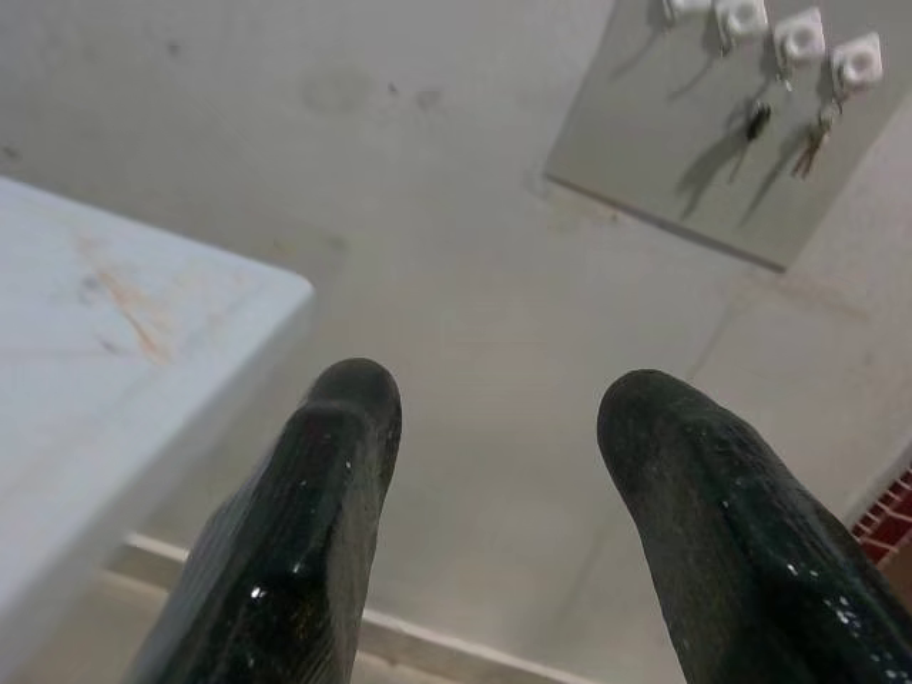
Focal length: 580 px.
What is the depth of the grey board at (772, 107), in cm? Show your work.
True span ≈ 30.0 cm
Endpoints: (604, 37), (869, 147)
Span in pixels = √((869 - 604)² + (147 - 37)²) = 287 px
Distance = focal length × true span / span in pixels = 580 × 30.0 / 287 = 60.6 cm
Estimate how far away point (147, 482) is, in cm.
26.6
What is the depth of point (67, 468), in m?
0.256
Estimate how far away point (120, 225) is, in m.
0.475
